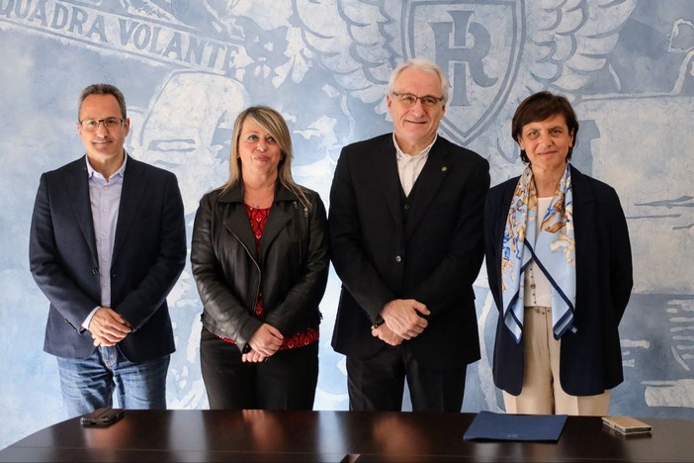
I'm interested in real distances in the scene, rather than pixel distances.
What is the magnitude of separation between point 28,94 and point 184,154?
945 millimetres

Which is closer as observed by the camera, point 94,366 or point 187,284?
point 94,366

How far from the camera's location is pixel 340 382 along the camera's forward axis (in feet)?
15.0

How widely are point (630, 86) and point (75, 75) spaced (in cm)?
297

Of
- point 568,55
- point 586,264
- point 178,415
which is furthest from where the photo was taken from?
point 568,55

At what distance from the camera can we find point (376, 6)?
440cm

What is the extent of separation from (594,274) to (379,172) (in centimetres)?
93

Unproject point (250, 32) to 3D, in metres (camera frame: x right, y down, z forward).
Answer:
(-0.52, -1.07, 4.55)

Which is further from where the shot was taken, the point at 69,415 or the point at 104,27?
the point at 104,27

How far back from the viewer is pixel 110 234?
3486 mm

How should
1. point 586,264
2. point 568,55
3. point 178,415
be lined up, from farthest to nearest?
point 568,55, point 586,264, point 178,415

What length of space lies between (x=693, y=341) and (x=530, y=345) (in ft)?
5.73

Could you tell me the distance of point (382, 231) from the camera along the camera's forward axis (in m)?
3.32

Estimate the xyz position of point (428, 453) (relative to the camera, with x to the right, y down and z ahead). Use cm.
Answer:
(20, 55, 209)

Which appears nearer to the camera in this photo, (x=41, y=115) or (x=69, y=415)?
(x=69, y=415)

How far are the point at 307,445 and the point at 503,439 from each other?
505mm

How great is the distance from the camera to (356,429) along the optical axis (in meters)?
2.29

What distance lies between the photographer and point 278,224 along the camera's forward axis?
3252 millimetres

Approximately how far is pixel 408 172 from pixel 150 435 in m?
1.56

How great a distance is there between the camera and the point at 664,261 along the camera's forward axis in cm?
432

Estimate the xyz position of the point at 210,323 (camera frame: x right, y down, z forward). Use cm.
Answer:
(-53, 35, 328)

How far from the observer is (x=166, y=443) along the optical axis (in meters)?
2.22

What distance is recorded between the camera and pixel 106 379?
11.5 ft
